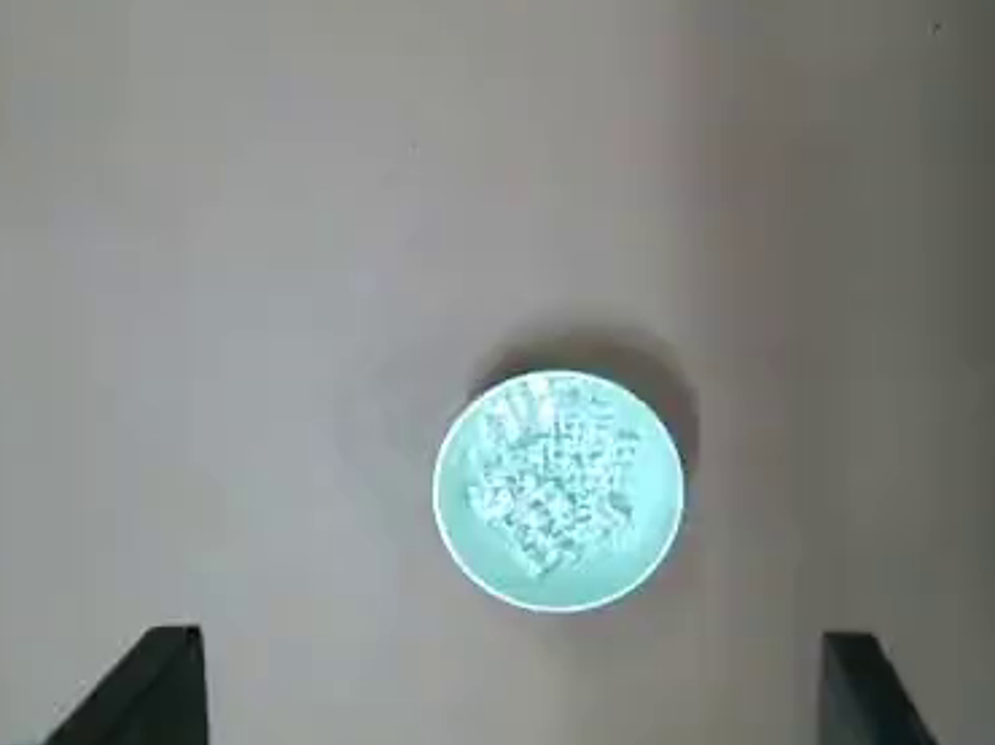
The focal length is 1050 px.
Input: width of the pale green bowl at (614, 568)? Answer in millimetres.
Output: 138 millimetres
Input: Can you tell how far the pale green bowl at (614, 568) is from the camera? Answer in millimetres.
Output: 590 millimetres
